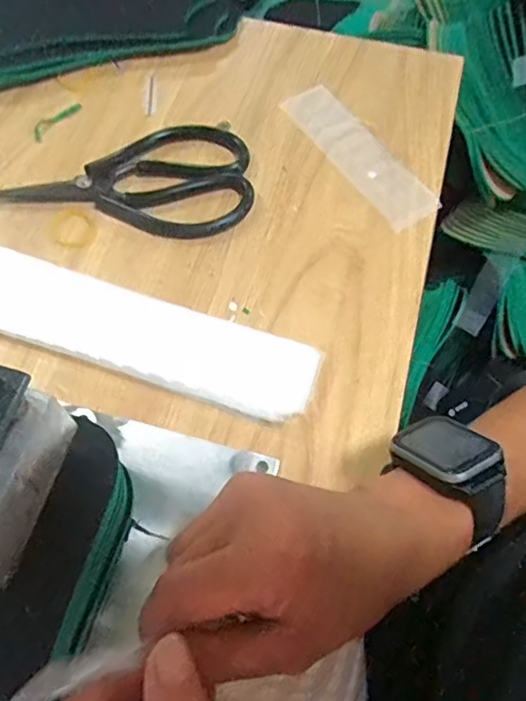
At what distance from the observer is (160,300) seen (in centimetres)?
39.9

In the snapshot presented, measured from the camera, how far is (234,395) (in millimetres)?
365

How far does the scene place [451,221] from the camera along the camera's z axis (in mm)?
907

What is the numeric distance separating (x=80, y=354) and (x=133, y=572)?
14.1cm

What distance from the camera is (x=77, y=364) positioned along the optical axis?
0.380 m

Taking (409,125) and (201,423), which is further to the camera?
(409,125)

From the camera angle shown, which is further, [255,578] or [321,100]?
[321,100]

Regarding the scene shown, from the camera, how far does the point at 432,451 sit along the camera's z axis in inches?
11.17

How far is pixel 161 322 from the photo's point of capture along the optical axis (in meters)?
0.388

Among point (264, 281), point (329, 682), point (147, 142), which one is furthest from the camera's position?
point (147, 142)

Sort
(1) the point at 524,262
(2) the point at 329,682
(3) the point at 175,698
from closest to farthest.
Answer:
(3) the point at 175,698
(2) the point at 329,682
(1) the point at 524,262

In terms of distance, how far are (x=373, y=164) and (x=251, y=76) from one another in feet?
0.430

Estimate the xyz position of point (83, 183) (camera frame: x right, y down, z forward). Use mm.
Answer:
(-129, -119, 437)

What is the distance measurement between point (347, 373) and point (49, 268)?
21.3 cm

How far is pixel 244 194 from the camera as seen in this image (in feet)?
1.459

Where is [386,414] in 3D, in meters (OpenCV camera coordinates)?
(0.079, 0.041, 0.369)

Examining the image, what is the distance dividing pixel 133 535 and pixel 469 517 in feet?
0.601

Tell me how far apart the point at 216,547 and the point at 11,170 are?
1.169ft

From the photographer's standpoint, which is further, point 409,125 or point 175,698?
point 409,125

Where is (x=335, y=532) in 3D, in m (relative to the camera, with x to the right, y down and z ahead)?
(0.030, 0.076, 0.238)

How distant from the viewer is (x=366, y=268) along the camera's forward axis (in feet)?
1.372

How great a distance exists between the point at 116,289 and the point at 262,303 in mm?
98

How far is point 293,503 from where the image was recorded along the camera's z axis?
24.4 cm
